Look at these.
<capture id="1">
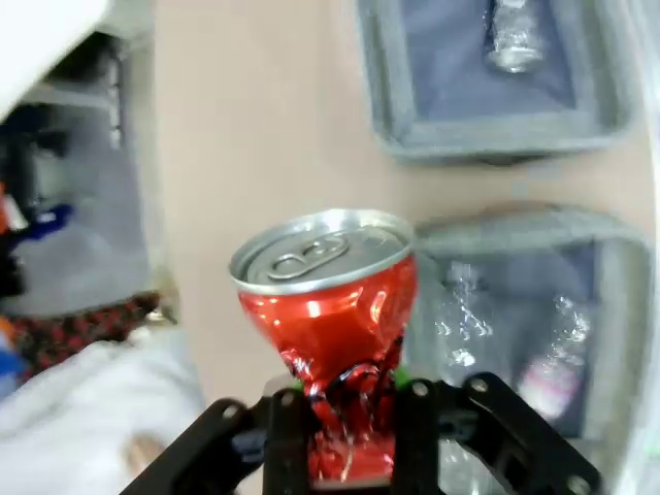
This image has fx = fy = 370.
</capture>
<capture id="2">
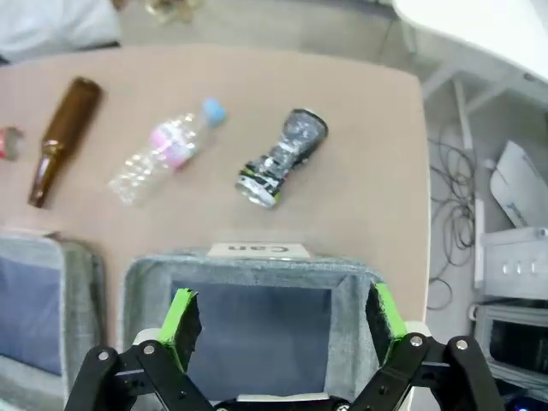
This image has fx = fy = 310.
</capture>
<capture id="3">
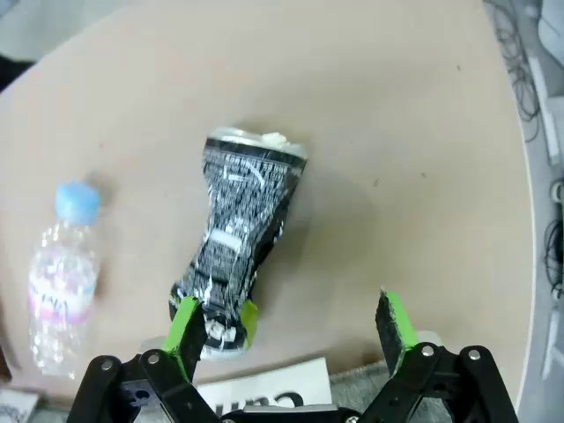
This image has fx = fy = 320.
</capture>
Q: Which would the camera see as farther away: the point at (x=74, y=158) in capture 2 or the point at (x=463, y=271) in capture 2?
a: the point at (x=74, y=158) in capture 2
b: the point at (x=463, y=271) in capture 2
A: b
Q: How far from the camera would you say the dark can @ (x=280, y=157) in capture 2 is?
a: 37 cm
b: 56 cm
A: a
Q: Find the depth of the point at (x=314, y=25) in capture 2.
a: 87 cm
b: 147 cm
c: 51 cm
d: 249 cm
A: b
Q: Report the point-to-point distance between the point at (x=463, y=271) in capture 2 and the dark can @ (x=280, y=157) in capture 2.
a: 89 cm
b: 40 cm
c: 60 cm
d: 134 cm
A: d
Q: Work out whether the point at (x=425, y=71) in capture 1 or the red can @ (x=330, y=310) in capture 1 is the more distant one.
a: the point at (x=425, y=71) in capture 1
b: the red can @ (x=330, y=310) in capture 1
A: a
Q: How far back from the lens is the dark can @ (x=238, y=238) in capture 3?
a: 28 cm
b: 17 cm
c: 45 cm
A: b
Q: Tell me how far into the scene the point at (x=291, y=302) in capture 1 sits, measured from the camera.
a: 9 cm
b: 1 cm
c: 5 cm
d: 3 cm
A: a
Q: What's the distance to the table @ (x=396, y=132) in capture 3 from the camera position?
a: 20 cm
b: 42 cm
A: a
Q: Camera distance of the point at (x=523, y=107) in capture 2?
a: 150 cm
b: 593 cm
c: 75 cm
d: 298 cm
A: a
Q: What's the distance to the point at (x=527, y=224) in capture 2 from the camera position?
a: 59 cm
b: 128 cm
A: b
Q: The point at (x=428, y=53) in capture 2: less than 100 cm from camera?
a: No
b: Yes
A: a
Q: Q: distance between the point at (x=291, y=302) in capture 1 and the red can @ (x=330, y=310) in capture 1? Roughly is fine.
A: 1 cm.
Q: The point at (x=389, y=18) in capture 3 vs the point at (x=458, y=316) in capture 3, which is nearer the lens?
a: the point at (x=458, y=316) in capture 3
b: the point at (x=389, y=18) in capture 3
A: b
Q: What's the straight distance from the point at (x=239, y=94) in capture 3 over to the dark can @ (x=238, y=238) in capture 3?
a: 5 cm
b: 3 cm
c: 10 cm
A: c
